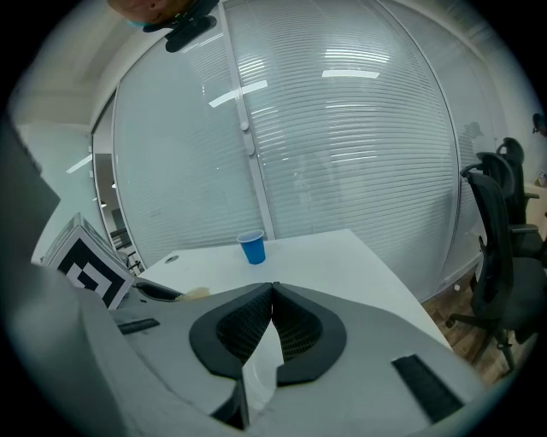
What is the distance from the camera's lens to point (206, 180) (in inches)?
19.56

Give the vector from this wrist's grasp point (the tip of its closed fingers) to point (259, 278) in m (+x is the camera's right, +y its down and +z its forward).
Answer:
(-0.028, 0.085, 0.168)

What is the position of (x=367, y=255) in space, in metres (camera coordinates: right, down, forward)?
(0.215, 0.088, 0.257)

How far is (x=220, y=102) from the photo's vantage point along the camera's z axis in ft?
1.296

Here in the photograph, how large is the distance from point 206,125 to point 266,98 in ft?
0.862

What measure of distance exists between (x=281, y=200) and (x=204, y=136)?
0.417m

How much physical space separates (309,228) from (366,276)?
318mm

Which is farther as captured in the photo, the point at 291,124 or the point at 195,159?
the point at 195,159

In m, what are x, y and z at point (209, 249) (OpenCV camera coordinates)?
(-0.269, 0.132, 0.491)

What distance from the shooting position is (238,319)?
57 millimetres

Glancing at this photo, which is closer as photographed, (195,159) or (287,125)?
(287,125)

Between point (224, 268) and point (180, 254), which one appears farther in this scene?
point (180, 254)

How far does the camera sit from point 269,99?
380 mm

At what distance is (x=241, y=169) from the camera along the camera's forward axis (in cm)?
46.9

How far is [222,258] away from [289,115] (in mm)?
555

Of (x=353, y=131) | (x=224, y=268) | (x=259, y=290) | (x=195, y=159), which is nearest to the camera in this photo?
(x=259, y=290)

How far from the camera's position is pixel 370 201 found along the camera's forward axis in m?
0.444

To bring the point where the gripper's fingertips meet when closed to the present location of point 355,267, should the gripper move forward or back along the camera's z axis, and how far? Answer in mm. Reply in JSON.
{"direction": "forward", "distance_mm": 128}

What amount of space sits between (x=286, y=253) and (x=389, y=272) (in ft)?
0.818

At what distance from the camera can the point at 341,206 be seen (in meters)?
0.468

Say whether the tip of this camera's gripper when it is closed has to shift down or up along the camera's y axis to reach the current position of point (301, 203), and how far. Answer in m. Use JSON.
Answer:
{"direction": "up", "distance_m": 0.108}

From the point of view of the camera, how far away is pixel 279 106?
386 millimetres

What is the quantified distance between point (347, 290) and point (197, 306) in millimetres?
228

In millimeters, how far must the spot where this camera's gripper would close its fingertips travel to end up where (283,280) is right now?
170

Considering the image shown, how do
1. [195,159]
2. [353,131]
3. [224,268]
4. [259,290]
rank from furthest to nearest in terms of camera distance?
[195,159] → [353,131] → [224,268] → [259,290]

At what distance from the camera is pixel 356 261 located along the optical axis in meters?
0.250

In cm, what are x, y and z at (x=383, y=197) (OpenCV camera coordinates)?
(44.1, -8.3, 43.1)
